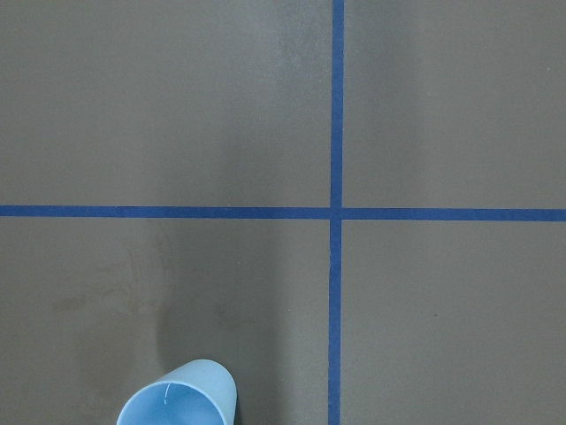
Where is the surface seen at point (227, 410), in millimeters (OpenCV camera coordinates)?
(-38, 137, 280)

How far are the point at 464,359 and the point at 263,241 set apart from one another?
0.633 ft

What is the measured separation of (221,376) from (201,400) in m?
0.043

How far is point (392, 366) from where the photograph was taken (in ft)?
1.111

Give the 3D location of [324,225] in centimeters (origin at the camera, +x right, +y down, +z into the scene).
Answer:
(3.5, 1.2, 34.6)

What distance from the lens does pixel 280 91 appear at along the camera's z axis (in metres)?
0.352

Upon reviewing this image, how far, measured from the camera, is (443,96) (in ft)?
1.126

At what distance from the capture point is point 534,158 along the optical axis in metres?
0.337

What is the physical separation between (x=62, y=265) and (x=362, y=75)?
0.309 m

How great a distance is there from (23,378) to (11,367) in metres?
0.015

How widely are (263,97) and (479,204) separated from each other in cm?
20.3

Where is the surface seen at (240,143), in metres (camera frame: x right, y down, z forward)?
(-0.037, -0.058, 0.353)

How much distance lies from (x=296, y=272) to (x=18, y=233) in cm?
25.0

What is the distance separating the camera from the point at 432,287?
0.339 m

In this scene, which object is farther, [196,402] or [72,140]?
[72,140]

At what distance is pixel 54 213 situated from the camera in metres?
0.361

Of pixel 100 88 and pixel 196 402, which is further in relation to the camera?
pixel 100 88

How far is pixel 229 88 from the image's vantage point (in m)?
0.355

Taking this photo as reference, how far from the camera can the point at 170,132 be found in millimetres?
357

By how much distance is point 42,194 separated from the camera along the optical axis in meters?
0.363

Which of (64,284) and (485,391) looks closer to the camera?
(485,391)
